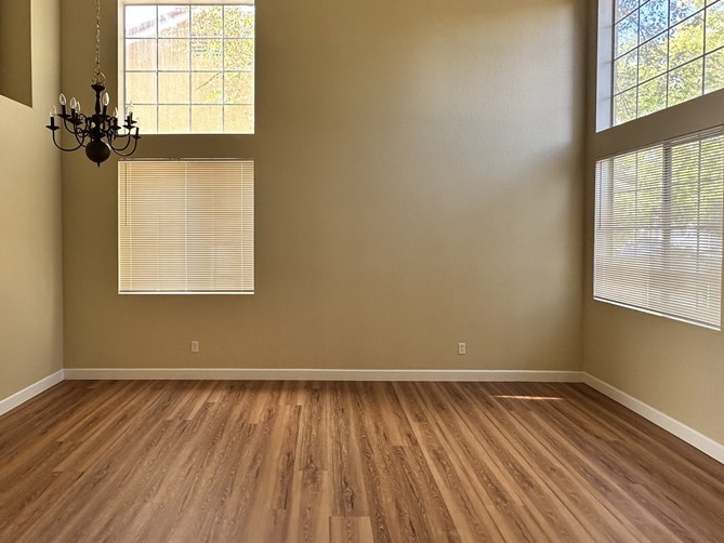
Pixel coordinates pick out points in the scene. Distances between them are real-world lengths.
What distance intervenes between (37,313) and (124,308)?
0.77m

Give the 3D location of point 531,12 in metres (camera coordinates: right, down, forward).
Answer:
(1.66, -2.57, 4.94)

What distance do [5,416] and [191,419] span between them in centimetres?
148

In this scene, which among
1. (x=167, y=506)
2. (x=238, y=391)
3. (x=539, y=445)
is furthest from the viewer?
(x=238, y=391)

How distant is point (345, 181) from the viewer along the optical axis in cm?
495

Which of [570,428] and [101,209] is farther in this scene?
[101,209]

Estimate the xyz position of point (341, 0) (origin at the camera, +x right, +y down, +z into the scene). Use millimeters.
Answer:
(-215, -2696, 4791)

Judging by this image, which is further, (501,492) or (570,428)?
(570,428)

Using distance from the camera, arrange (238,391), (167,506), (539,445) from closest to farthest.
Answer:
(167,506) → (539,445) → (238,391)

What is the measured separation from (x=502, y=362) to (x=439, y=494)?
8.18ft

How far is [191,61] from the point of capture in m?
4.87

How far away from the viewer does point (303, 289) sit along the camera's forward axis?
197 inches

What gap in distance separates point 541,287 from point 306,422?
272 centimetres

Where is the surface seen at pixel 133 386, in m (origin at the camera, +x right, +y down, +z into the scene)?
(-2.19, 1.09, 4.70)

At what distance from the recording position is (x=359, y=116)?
4.90 m

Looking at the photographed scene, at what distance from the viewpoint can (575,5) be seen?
4962mm

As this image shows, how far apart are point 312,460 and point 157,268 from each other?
2675mm

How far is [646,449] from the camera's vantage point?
368cm

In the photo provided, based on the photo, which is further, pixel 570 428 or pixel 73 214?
pixel 73 214

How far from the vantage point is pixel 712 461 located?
3.54 m

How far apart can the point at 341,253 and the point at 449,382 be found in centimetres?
167

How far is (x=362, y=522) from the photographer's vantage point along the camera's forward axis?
2601 millimetres

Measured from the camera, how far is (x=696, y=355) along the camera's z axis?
12.2 feet
